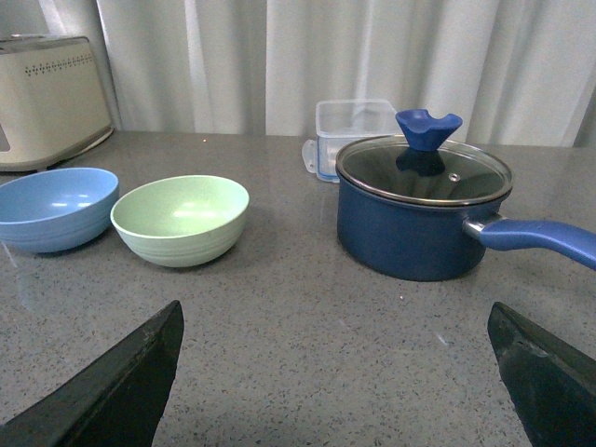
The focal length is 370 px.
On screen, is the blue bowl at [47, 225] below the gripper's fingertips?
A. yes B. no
B
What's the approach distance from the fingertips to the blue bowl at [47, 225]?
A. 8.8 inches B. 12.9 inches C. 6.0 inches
A
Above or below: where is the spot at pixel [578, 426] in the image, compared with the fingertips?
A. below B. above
A
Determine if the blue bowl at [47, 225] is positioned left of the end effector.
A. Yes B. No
A
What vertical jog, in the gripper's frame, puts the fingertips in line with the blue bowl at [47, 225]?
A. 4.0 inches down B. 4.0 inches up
A
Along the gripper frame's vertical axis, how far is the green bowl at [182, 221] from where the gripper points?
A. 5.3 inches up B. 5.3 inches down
B
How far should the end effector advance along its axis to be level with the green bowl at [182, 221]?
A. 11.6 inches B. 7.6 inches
A
